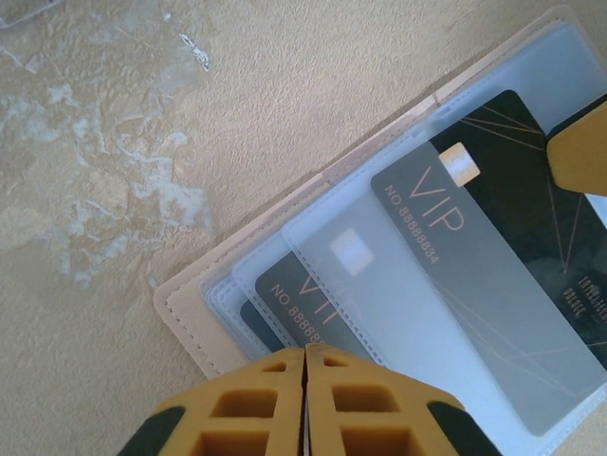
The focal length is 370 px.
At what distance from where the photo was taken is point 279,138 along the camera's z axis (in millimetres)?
108

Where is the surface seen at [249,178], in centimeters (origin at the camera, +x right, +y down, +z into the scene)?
(-1.4, -1.4, 10.6)

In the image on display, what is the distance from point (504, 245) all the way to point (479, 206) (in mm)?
14

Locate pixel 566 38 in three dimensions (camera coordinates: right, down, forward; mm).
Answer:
(92, -64, 126)

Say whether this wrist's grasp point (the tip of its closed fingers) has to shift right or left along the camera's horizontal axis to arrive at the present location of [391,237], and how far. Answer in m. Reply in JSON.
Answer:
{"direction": "right", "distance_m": 0.026}

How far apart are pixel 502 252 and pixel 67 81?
0.436 feet

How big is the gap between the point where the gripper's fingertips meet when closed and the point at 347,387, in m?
0.03

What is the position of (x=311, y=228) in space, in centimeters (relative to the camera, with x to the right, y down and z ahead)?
(0.3, 0.1, 10.4)

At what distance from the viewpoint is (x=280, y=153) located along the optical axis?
0.11 m

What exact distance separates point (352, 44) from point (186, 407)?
106 mm

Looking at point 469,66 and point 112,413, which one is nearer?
point 112,413

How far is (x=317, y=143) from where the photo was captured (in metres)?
0.11

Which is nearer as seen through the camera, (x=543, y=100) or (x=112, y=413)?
(x=112, y=413)

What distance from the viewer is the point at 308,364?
79mm

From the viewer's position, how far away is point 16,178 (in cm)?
9.5

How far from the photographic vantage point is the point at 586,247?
4.56 inches

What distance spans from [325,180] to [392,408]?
64mm

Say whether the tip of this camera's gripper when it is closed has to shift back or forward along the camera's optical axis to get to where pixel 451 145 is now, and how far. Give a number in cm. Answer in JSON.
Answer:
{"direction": "forward", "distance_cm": 1.7}

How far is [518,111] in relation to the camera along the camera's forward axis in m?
0.12

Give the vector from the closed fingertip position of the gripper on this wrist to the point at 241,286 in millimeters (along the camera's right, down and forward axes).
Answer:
(-17, -18, 8)

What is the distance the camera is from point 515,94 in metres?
0.12

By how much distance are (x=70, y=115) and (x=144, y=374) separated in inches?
2.84

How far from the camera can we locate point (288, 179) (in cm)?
10.8
